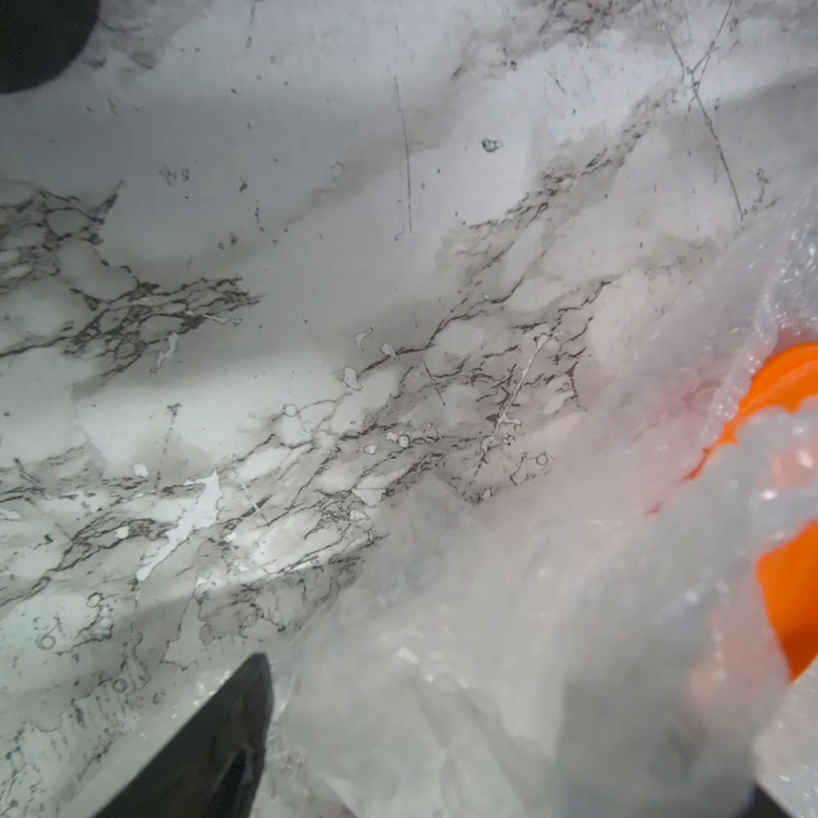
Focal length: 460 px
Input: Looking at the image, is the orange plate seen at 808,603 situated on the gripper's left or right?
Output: Right.
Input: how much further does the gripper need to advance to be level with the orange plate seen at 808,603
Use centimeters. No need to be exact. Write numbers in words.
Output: Ten centimetres.
